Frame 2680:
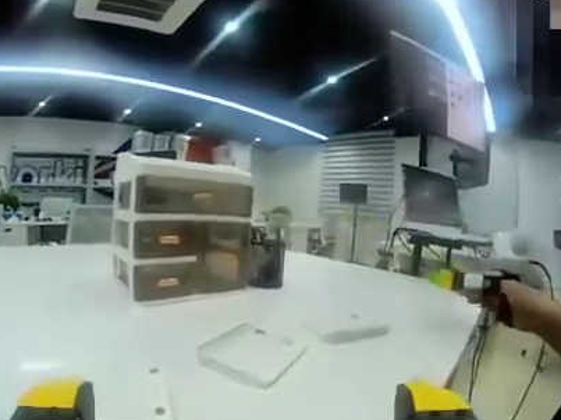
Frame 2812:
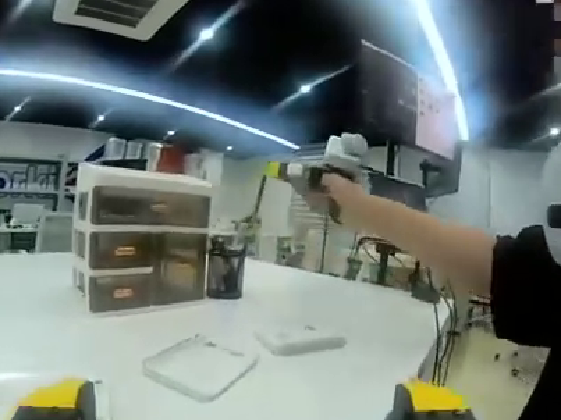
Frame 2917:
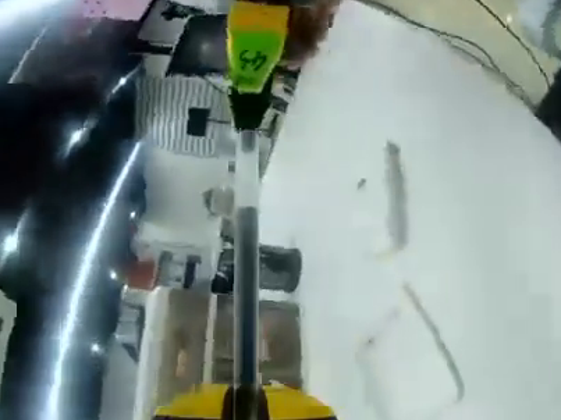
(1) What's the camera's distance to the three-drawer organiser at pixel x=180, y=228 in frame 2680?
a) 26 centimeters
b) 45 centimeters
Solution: b
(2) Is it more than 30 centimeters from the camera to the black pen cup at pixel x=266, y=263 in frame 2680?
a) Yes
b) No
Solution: a
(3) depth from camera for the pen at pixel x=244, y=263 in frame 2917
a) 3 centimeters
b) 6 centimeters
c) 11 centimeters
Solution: c
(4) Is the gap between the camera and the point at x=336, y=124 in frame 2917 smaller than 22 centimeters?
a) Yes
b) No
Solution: b
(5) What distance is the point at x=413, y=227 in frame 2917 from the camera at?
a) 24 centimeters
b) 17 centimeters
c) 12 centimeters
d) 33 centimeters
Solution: a
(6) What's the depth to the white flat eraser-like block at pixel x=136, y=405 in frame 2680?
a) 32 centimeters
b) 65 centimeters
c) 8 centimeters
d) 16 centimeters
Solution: d
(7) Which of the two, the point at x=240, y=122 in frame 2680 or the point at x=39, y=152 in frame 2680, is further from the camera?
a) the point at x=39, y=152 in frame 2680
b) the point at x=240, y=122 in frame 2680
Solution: b
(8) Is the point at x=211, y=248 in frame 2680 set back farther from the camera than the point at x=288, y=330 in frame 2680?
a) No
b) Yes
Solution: b
